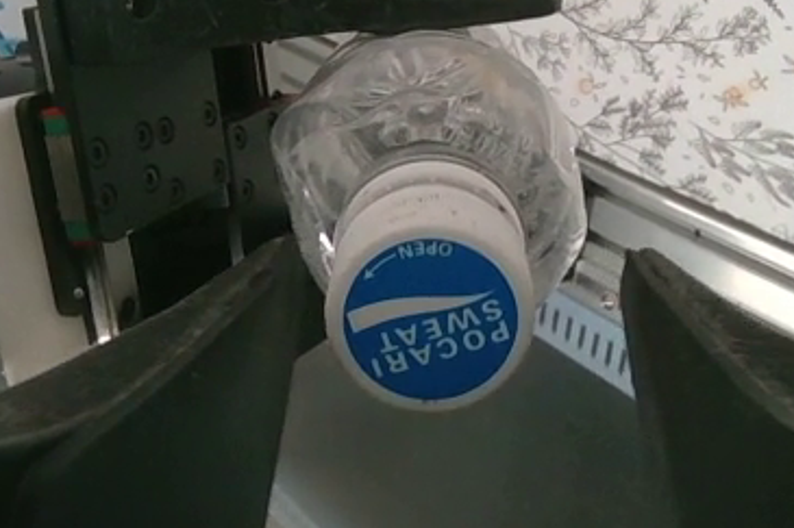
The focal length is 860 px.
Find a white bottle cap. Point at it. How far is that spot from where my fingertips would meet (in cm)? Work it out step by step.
Where the fingertips would meet: at (459, 261), depth ≈ 14.9 cm
White bottle cap: at (429, 296), depth ≈ 11.6 cm
Ahead = object depth − fingertip depth = 11.6 − 14.9 = -3.3 cm
Right of the fingertips ≈ -0.4 cm
Down from the fingertips ≈ 0.1 cm
Straight-line distance = √(ahead² + right² + down²) = √((-3.3)² + (-0.4)² + 0.1²) = 3.3 cm
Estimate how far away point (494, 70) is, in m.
0.170
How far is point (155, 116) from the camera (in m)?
0.195
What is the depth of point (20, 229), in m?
0.176
